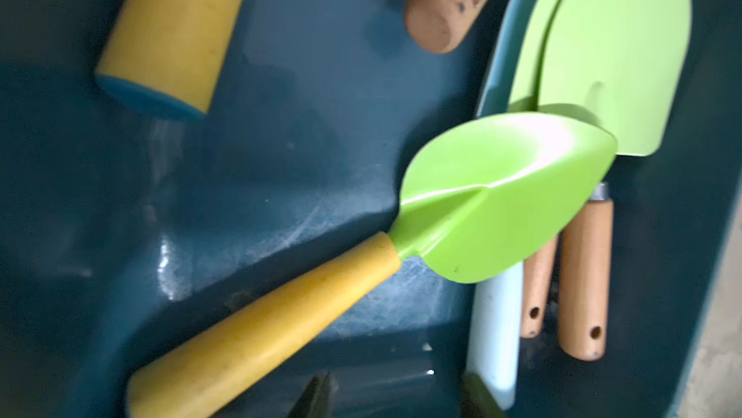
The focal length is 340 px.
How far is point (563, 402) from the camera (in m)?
0.180
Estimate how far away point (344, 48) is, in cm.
13.5
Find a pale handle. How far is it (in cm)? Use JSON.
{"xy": [200, 375], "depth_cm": 12.0}
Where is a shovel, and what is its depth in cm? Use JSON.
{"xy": [506, 175], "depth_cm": 15.7}
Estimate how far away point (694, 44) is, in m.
0.167
